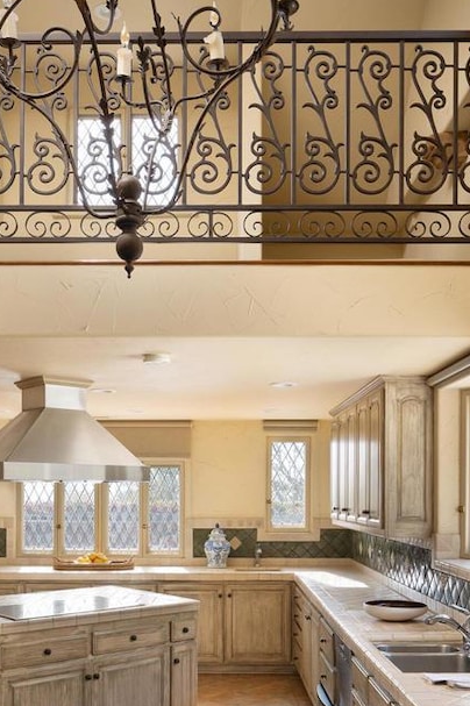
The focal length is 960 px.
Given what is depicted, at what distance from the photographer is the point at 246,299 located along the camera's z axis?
426cm

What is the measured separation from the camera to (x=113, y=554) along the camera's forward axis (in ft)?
31.6

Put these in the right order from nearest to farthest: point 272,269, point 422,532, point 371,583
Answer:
point 272,269 < point 422,532 < point 371,583

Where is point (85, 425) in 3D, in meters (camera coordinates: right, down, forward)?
(-0.96, 0.46, 6.15)

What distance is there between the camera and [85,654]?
6.12m

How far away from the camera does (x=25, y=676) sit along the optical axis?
18.8 feet

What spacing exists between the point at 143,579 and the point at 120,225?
21.7 ft

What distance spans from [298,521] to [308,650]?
214cm

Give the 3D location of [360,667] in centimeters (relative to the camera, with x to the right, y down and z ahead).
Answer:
(63, 159, 491)

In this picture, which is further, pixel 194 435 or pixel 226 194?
pixel 194 435

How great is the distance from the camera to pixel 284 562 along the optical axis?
378 inches

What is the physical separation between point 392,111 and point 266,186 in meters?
1.09

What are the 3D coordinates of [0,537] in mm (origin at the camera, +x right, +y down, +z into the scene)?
(-2373, 1870, 9689)

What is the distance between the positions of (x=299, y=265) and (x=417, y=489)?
1.99 m

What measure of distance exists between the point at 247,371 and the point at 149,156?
282 cm

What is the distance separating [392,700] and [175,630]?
2.91 m

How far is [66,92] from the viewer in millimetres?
7787

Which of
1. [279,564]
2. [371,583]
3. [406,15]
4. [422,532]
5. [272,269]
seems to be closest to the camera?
[272,269]

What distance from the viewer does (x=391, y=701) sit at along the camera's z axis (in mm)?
4062

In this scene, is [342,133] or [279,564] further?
[279,564]

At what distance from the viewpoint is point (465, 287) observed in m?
4.22

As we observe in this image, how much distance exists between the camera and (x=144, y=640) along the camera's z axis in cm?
650

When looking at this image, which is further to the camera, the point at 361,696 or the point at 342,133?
the point at 342,133
